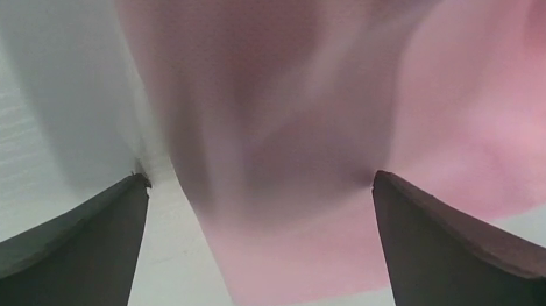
Query: The pink t-shirt at x=355, y=68 - right of the hand or not? Return a boolean.
Result: true
Query: Along the gripper's pointing direction, how far is the fingertip plane from the pink t-shirt at x=355, y=68?
Result: 2.2 cm
